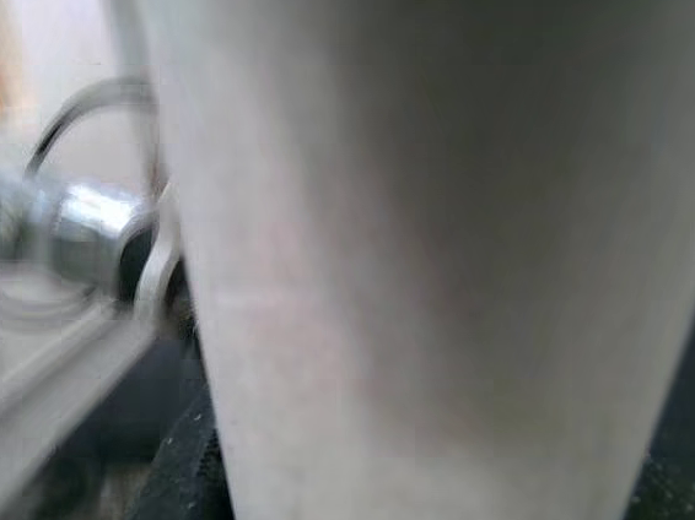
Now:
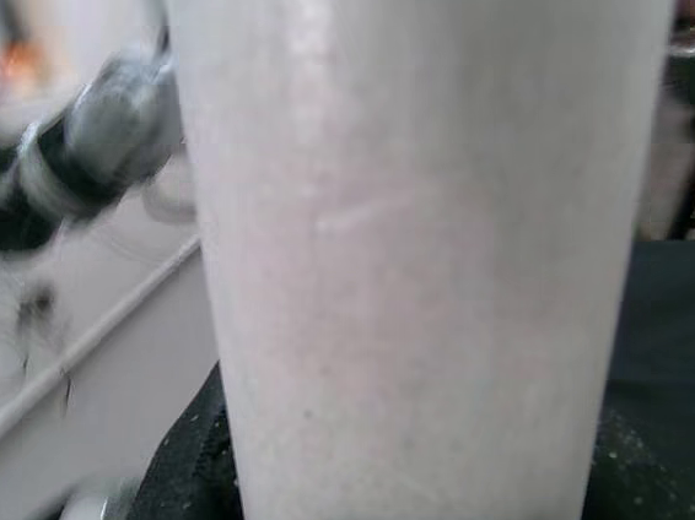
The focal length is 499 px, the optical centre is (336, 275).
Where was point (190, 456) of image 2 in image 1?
on the gripper
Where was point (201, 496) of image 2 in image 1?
on the gripper
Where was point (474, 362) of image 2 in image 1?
out of view
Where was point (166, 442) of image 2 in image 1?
on the gripper
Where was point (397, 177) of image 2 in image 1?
out of view
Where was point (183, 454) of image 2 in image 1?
on the gripper
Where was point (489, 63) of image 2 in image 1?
out of view
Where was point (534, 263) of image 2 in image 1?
out of view
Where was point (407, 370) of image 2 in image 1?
out of view
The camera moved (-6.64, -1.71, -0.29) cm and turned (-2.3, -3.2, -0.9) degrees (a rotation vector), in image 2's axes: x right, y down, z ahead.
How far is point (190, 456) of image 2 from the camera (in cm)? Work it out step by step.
Match in image 1: it moves with the camera, so can't triangulate
Estimated depth ≈ 6.4 cm
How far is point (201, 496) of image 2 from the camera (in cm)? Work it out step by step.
Match in image 1: it moves with the camera, so can't triangulate
Estimated depth ≈ 6.1 cm
